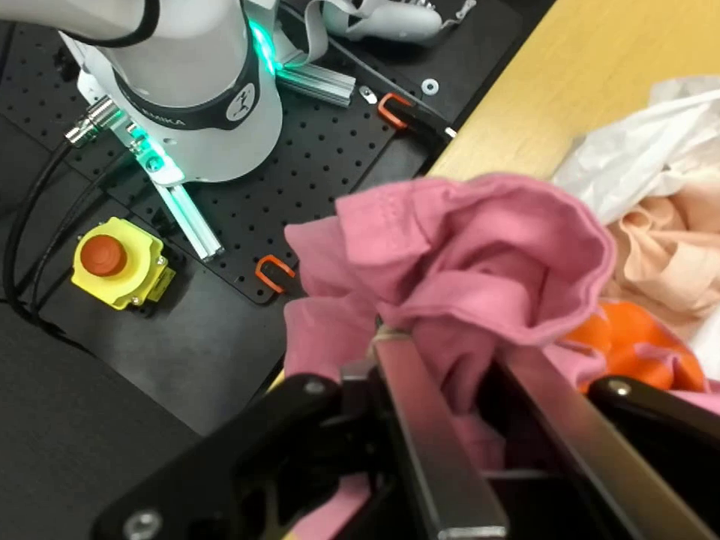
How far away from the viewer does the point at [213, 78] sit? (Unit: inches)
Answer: ~16.3 in
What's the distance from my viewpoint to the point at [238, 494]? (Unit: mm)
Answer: ~86 mm
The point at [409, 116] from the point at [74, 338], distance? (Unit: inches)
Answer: ~17.3 in
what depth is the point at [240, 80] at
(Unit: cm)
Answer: ~44.5 cm
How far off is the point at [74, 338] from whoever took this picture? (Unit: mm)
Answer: ~582 mm
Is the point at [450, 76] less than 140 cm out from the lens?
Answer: yes
